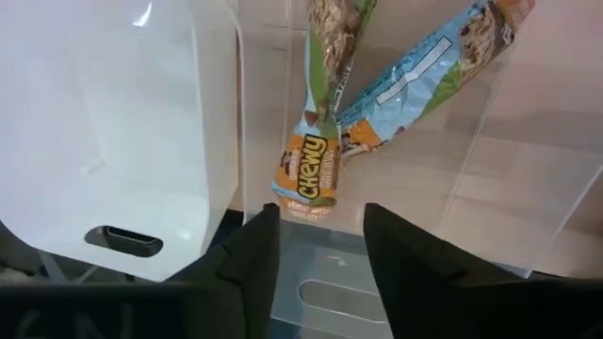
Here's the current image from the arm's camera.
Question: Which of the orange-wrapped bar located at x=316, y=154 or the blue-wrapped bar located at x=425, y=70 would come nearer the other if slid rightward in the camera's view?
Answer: the orange-wrapped bar

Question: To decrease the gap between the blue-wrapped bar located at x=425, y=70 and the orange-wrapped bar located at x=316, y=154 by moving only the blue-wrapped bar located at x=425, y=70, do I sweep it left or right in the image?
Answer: left

